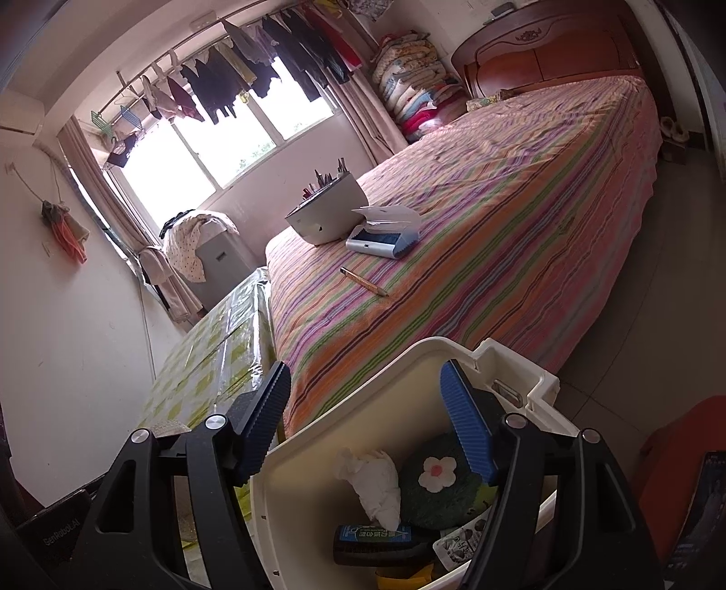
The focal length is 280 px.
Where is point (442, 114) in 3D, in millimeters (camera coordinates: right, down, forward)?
(652, -1535, 1904)

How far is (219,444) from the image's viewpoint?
0.065 metres

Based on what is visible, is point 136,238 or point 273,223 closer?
point 136,238

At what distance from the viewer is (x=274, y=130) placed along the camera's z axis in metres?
2.321

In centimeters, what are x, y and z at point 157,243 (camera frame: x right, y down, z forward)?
(-143.3, -37.3, 151.6)

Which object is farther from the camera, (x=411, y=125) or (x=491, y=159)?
(x=411, y=125)

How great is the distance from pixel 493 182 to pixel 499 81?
6.175 ft

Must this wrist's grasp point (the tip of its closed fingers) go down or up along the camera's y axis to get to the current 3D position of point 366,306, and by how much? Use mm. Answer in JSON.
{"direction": "up", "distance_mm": 26}

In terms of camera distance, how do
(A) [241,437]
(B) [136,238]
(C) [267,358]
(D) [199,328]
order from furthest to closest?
(B) [136,238] → (D) [199,328] → (C) [267,358] → (A) [241,437]

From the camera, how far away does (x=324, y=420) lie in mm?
214

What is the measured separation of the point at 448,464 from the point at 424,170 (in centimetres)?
72.0

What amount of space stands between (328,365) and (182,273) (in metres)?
2.016

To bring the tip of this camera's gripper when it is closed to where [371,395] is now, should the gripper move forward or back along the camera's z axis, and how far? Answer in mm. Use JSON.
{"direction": "forward", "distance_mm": 91}

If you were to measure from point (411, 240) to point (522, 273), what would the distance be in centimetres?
16.8

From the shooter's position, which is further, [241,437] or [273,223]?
[273,223]

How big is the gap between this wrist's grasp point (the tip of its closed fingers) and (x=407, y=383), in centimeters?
10.9

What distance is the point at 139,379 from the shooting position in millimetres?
897

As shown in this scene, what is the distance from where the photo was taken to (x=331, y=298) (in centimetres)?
39.8

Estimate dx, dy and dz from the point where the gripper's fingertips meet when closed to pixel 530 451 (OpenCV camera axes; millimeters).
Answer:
(43, 5, -73)

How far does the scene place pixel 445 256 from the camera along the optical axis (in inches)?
12.95

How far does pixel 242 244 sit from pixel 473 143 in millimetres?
2001

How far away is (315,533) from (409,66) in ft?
9.064

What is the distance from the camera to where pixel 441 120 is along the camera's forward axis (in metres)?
1.927

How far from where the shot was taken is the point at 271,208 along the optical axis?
252.7cm

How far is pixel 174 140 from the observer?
1.950m

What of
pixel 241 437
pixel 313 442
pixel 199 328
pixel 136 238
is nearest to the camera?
pixel 241 437

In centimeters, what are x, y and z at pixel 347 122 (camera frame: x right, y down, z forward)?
(-17.4, -181.4, 248.7)
